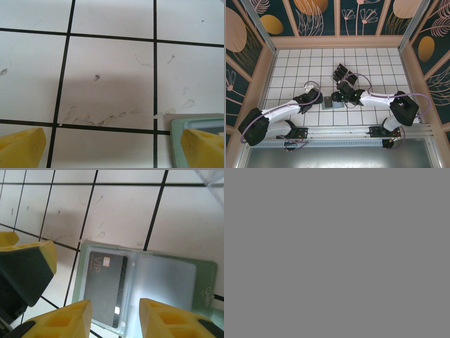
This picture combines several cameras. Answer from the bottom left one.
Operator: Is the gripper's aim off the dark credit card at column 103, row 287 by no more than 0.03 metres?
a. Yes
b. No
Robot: b
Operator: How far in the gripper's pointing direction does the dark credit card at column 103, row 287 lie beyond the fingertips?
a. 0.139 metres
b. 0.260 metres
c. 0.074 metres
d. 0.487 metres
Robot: c
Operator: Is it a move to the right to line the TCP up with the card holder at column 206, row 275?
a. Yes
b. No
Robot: a
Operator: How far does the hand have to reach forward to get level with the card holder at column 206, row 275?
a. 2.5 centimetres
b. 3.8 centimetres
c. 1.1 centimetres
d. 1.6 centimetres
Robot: b
